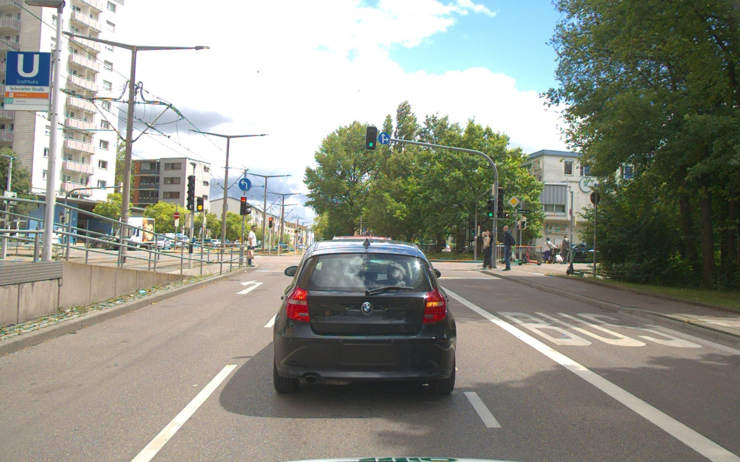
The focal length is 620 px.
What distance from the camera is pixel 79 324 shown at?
9.34 meters

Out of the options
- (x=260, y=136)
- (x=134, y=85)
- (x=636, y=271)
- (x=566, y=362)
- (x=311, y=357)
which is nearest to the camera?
(x=311, y=357)

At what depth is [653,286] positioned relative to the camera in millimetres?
18268

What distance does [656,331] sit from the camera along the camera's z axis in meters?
10.3

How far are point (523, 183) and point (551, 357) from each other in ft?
174

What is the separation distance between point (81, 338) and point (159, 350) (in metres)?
1.75

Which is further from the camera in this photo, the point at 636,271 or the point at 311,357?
the point at 636,271

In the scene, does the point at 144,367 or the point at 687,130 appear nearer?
the point at 144,367

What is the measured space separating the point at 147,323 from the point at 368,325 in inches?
243

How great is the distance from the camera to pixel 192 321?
417 inches

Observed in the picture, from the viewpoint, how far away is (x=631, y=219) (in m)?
20.5

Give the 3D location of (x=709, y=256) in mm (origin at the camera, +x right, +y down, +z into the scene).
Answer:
(10369, 880, 19350)

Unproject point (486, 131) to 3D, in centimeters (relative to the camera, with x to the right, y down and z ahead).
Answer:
(1072, -882, 6025)

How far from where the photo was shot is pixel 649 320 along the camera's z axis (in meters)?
11.9

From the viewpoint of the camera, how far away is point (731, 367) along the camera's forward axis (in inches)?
294

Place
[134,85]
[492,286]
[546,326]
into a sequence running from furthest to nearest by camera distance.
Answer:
[134,85] → [492,286] → [546,326]

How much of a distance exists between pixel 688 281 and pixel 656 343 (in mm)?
12446

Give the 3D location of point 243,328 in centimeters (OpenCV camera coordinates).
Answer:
(-209, 152, 976)

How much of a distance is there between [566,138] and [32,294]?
19.2 m

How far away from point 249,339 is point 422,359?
4037 millimetres

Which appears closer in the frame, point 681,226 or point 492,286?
point 492,286

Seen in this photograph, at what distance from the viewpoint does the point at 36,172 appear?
258 ft

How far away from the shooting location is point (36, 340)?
8073 mm
